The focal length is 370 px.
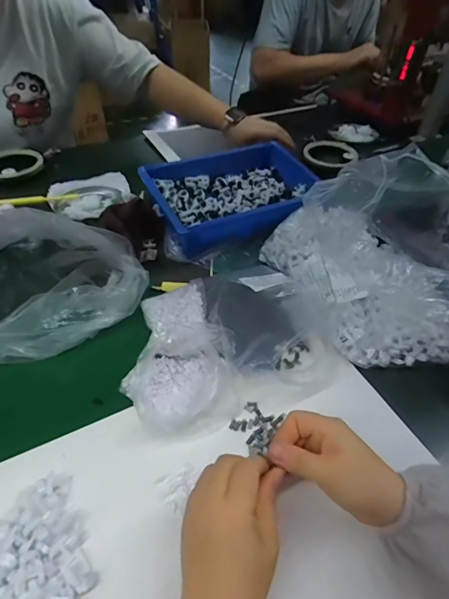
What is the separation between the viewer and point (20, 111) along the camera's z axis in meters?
0.793

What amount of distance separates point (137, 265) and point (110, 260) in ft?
0.134

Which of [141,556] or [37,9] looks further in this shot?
[37,9]

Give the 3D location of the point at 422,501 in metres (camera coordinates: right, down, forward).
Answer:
(0.156, 0.159, 0.290)

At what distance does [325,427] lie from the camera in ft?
1.070

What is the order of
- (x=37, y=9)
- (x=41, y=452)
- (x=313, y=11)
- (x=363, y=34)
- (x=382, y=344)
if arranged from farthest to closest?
(x=363, y=34) > (x=313, y=11) > (x=37, y=9) > (x=382, y=344) > (x=41, y=452)

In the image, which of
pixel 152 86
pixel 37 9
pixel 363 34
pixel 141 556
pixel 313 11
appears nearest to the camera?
pixel 141 556

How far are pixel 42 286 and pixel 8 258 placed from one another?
73 millimetres

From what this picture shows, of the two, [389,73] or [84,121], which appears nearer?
[389,73]

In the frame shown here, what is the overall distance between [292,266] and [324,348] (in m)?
0.123

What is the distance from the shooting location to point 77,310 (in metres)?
0.494

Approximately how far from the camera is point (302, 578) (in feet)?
1.079

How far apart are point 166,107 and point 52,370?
70.4 centimetres

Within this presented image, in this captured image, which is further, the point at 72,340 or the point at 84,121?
the point at 84,121

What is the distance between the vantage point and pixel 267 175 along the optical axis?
76.1cm

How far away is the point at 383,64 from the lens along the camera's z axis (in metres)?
1.040

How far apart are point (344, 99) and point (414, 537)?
1152mm

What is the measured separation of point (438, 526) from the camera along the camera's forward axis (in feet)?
0.909

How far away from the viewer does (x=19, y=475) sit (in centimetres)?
36.7

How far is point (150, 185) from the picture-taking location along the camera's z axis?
65.8cm

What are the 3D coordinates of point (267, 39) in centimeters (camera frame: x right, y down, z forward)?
(13.8, -83.4, 118.3)

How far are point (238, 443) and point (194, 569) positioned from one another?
0.148 metres

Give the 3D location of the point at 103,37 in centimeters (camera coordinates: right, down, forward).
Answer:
(-26.1, -56.5, 79.5)
